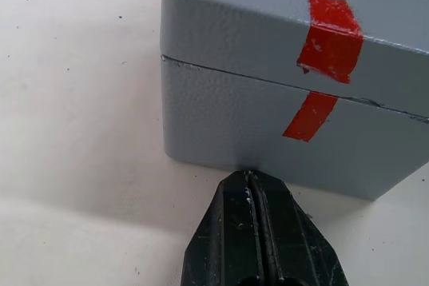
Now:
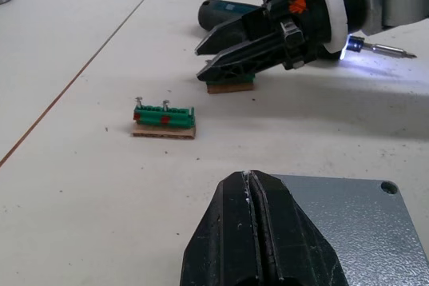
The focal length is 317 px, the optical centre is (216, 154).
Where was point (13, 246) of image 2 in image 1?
out of view
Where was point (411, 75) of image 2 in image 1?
out of view
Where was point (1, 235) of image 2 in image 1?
out of view
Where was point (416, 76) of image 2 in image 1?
out of view
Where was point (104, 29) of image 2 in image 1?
out of view
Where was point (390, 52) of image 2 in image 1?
out of view
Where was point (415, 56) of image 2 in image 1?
out of view
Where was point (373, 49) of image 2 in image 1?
out of view
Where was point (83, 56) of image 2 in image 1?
out of view
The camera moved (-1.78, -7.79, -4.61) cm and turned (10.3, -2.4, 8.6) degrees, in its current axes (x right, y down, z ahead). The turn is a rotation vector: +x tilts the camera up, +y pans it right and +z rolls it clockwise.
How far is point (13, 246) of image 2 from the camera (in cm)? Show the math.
Same point in image 1: out of view, so can't triangulate
Depth by eye ~ 18.2 cm
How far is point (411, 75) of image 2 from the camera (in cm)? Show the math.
Same point in image 1: out of view, so can't triangulate
Depth by eye ~ 32.0 cm
